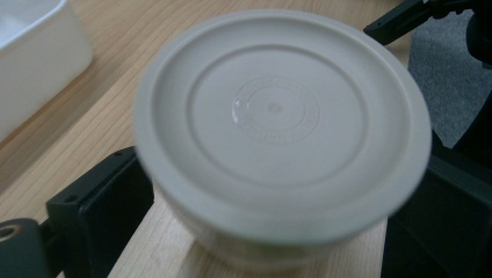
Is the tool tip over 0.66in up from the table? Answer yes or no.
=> yes
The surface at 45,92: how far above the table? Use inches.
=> roughly 0.6in
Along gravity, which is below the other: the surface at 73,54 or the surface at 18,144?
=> the surface at 18,144
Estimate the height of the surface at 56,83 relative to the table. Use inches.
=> roughly 0.6in
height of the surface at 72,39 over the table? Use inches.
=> roughly 1.3in
